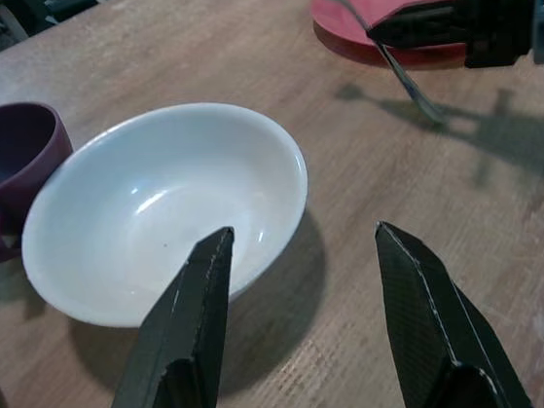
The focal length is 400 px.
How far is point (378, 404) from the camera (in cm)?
17.6
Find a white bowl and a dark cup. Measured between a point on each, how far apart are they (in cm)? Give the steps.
White bowl: pixel (117, 220), depth ~ 25.6 cm
Dark cup: pixel (6, 185), depth ~ 22.2 cm
Gap in the image plane ~ 5.5 cm
Depth gap = 25.6 - 22.2 = 3.4 cm
Distance = sqrt(gap in the image plane**2 + depth gap**2) = sqrt(5.5**2 + 3.4**2) = 6.5 cm
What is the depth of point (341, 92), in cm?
34.4
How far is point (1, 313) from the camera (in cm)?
23.7
